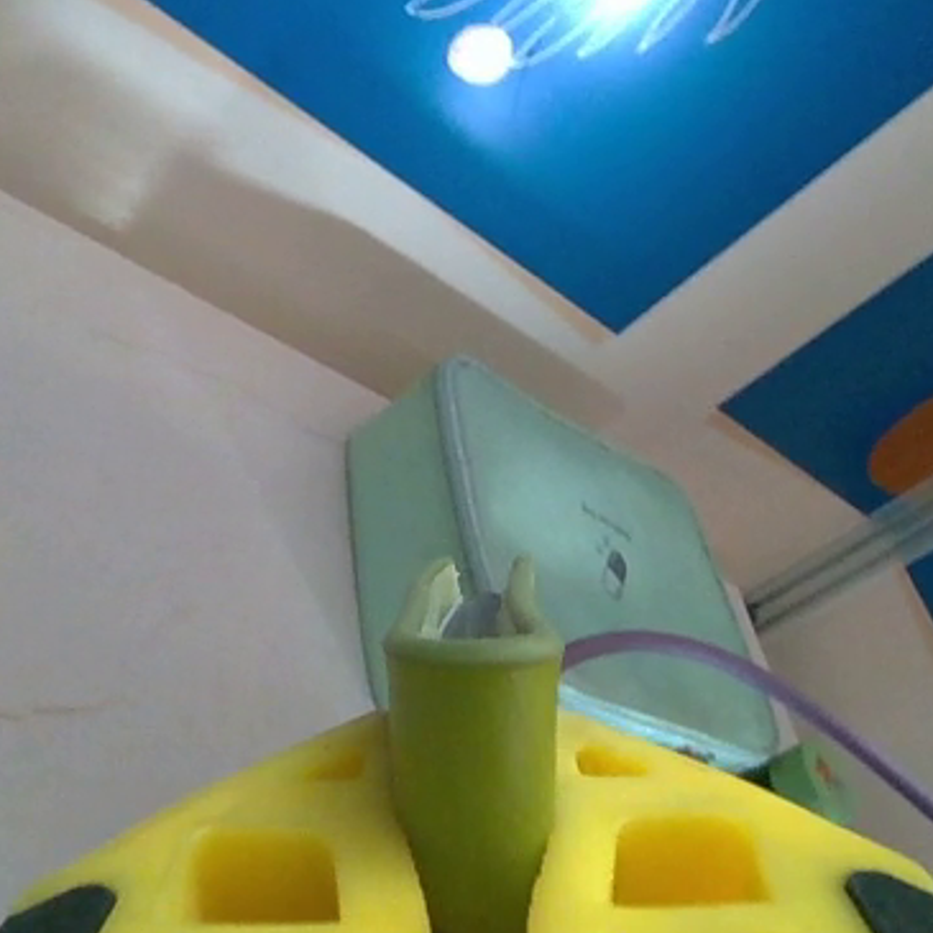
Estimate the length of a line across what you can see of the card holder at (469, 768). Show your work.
Physical size ≈ 1.2 cm
Edge pixels: (392, 783), (555, 783)
Size in pixels = 555 − 392 = 163 px
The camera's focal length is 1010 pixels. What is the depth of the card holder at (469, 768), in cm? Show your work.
Distance = focal length × physical size / size in pixels = 1010 × 1.2 / 163 = 7.4 cm
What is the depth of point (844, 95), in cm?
60.6
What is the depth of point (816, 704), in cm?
90.7
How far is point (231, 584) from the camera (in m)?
0.484
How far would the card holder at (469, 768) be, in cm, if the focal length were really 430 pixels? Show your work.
Distance = focal length × physical size / size in pixels = 430 × 1.2 / 163 = 3.2 cm
